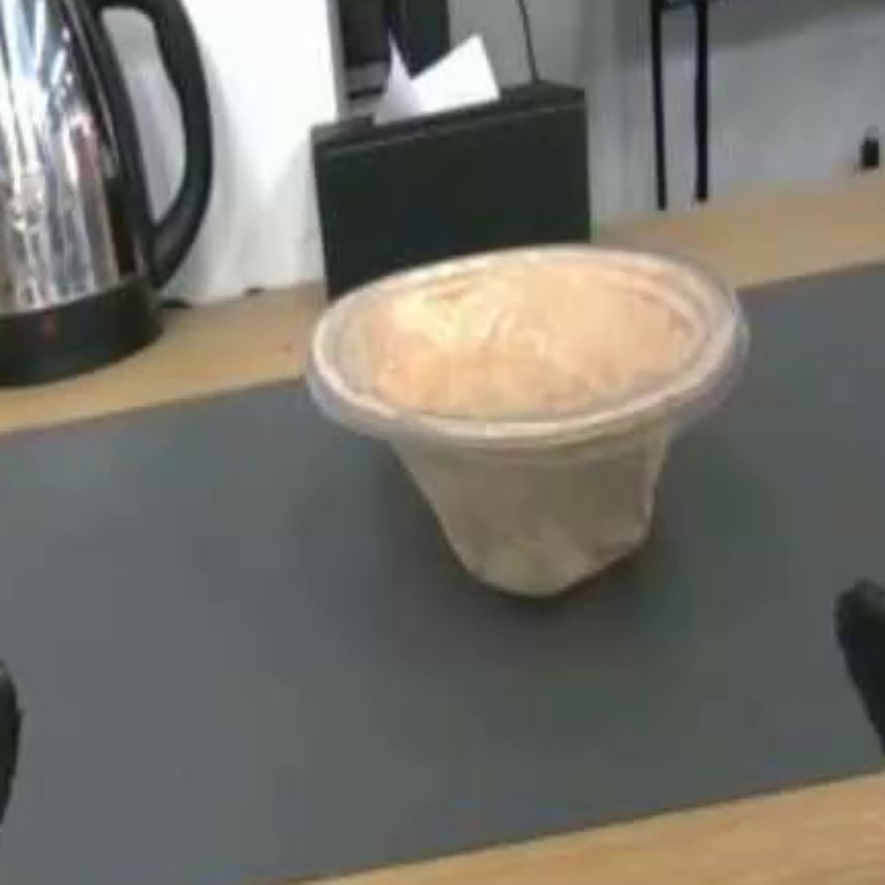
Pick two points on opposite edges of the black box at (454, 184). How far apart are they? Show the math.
Physical size ≈ 19.6 cm
Edge pixels: (320, 212), (586, 158)
Size in the image = √((586 - 320)² + (212 - 158)²) = 271 px
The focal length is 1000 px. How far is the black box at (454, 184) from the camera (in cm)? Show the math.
Depth = focal length · physical size / size in the image = 1000 · 19.6 / 271 = 72.3 cm
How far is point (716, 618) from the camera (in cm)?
32.3
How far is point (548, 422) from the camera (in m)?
0.287
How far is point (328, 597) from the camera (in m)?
0.381
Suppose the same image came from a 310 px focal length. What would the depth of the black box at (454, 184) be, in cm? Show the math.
Depth = focal length · physical size / size in the image = 310 · 19.6 / 271 = 22.4 cm
